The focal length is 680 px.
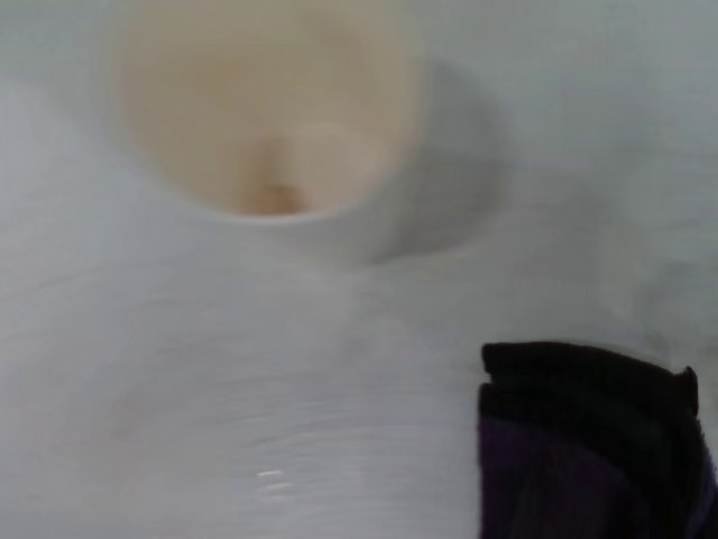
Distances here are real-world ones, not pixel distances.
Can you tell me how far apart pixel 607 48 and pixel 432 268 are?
91mm

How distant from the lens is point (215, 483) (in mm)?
204

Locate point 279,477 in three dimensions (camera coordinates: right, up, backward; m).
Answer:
(-0.026, -0.062, -0.204)

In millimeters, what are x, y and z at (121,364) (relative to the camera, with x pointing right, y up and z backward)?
(-75, -29, -210)

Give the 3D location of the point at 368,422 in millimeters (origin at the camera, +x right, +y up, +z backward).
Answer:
(1, -46, -205)

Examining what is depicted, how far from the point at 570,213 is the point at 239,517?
0.444 feet

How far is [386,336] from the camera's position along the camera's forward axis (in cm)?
20.9

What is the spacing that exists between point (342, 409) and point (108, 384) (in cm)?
7.2

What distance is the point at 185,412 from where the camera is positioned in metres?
0.207

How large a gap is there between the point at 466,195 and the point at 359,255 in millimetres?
38

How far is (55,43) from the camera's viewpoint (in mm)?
231

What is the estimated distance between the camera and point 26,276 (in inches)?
8.51

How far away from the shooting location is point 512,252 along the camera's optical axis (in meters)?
0.210

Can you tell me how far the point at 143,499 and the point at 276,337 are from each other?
0.061m

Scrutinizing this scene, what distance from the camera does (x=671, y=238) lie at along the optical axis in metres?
0.207

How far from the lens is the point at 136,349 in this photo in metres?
0.211

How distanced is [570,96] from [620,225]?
1.74 inches

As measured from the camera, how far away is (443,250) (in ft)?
0.693
